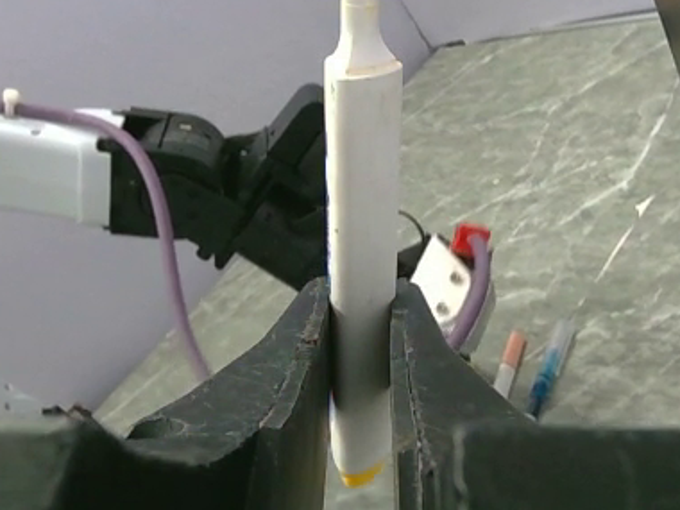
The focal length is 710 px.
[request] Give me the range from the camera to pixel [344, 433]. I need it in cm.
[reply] 13.9 cm, roughly.
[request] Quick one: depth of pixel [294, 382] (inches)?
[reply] The depth is 3.7 in.
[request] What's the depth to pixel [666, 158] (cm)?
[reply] 58.5 cm, roughly.
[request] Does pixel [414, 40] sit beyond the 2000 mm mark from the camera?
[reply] nope
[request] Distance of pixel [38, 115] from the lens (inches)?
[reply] 16.2 in, roughly.
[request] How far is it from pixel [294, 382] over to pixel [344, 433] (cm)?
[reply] The distance is about 5.0 cm.
